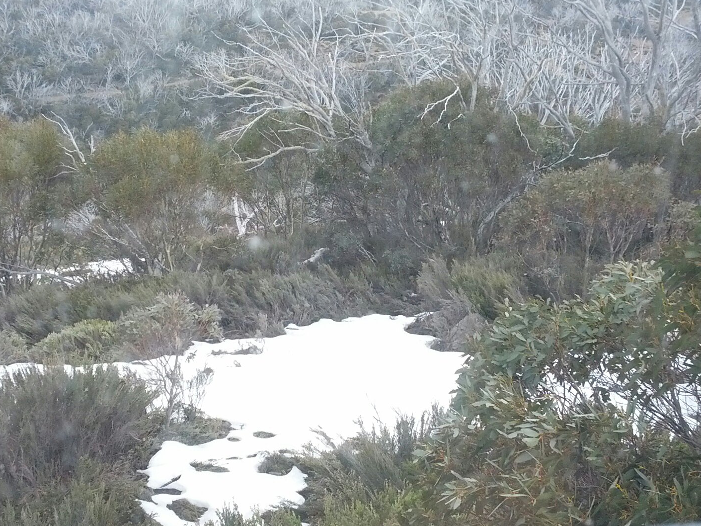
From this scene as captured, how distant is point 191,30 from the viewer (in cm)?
3390

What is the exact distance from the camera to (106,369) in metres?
5.14

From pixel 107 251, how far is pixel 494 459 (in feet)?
28.5

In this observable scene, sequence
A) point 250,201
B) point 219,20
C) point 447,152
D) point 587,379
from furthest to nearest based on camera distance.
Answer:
point 219,20, point 250,201, point 447,152, point 587,379

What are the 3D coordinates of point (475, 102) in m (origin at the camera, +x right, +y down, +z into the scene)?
(1.63, -2.11, 9.90)

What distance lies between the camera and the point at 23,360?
670cm

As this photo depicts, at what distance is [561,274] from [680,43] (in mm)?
11209

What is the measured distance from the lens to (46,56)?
106 feet

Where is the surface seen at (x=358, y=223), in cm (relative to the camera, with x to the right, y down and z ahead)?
(10, -54, 1036)

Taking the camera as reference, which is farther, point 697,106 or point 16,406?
point 697,106

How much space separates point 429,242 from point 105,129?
2013cm

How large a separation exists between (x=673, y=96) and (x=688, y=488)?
10.1m

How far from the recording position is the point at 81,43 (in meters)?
33.7

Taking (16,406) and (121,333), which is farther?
(121,333)

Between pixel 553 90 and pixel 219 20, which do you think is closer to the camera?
pixel 553 90

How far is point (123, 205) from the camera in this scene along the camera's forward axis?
9846 mm

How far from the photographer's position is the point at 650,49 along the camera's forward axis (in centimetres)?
1460

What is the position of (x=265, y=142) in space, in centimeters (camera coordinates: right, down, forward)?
(-130, -184, 1143)

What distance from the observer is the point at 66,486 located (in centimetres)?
396

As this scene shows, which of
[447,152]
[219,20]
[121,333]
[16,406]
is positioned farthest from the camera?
[219,20]

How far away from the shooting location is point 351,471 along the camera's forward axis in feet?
13.0

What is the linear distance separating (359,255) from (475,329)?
371 cm

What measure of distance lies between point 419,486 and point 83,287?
24.5ft
